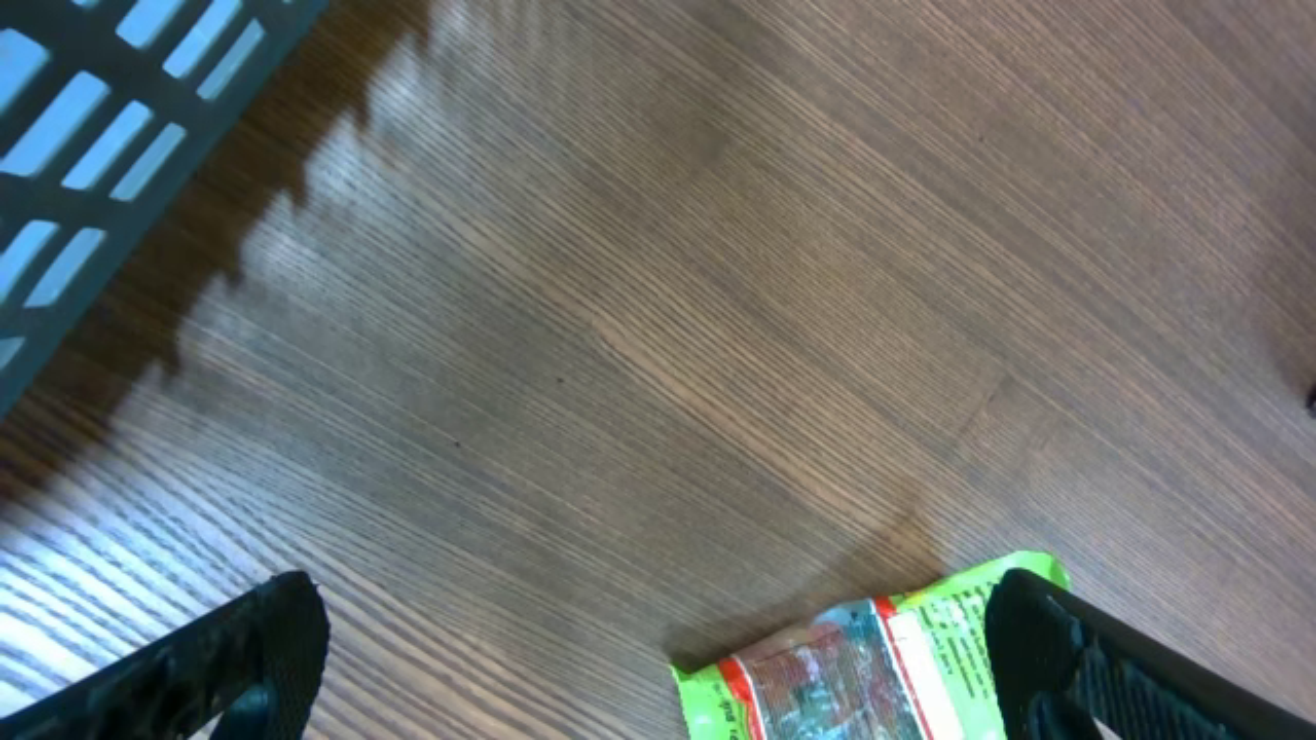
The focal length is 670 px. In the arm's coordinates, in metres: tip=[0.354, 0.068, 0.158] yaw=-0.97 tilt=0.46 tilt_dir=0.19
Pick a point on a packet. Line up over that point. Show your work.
Packet: at (874, 671)
Spot straight below the gripper: (572, 442)
Error right in the picture ≈ 0.120 m
Error up in the picture ≈ -0.092 m
Picture right, in the arm's axes = (cos(yaw), sin(yaw)) = (cos(-0.97), sin(-0.97)) = (0.565, -0.825)
Picture up, in the arm's axes = (-sin(yaw), cos(yaw)) = (0.825, 0.565)
Move = error right · picture right + error up · picture up = 0.120 · (0.565, -0.825) + (-0.092) · (0.825, 0.565) = (-0.008, -0.151) m
Target = tip + move = (0.354, 0.068) + (-0.008, -0.151) = (0.346, -0.083) m
Length of the move = √((-0.008)² + (-0.151)²) = 0.151 m
Lined up before the move (within 0.02 m)? 0.151 ≥ 0.02, so no
